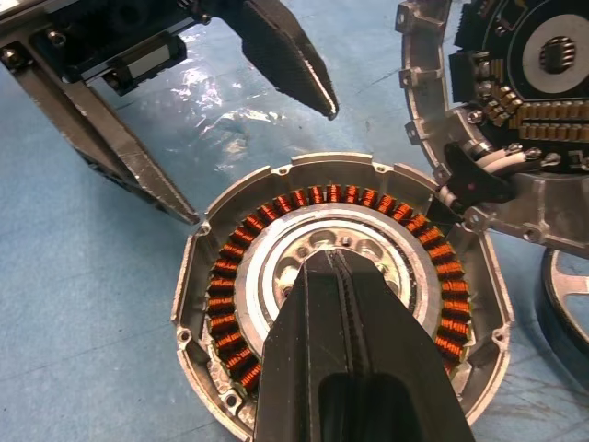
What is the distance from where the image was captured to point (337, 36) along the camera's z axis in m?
0.22

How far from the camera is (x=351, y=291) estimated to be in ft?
0.25

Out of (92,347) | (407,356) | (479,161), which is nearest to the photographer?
(407,356)

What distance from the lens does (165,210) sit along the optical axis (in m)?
0.12

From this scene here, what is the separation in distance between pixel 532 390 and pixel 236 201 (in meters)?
0.11

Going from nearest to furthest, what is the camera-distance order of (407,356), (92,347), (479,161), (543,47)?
(407,356) < (543,47) < (479,161) < (92,347)

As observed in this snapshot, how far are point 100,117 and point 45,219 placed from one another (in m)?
0.08

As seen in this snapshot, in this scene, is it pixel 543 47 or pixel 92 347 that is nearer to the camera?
pixel 543 47

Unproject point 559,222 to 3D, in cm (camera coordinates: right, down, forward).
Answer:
(6.5, 0.0, 8.7)

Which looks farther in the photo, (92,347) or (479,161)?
(92,347)

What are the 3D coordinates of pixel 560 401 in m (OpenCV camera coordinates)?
(0.084, 0.056, 0.112)

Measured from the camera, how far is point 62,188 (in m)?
0.17

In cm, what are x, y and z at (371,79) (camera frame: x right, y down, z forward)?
(4.4, -8.0, 19.8)

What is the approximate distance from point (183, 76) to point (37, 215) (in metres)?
0.11

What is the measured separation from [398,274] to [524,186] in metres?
0.04

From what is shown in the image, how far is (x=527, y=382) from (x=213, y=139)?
16.3 centimetres

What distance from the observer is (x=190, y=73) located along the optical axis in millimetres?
213

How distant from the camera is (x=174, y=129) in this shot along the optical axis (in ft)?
0.62

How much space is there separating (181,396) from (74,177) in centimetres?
11.9

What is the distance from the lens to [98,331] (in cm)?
13.1

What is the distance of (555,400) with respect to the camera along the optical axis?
4.44 inches

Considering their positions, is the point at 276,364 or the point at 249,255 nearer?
the point at 276,364

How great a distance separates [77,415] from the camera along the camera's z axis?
0.12 m
